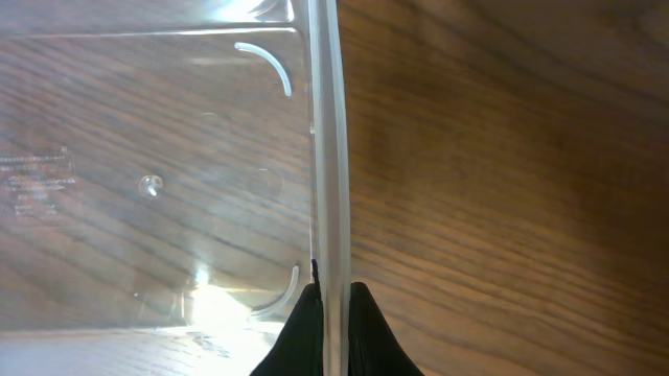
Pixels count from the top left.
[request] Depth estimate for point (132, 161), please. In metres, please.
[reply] From the viewpoint of this photo, point (132, 161) is 0.182 m away.
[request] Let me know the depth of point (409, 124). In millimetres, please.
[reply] Along the camera's viewing axis, point (409, 124) is 179 mm out.
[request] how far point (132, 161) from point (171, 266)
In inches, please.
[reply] As the crow flies, point (132, 161) to point (171, 266) is 2.4 in.
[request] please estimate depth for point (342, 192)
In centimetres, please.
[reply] In this image, the depth of point (342, 192) is roughly 18.1 cm.
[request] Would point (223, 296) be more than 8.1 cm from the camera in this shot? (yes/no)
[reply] Yes.
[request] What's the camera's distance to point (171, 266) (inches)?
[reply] The camera sees point (171, 266) at a depth of 7.3 in.
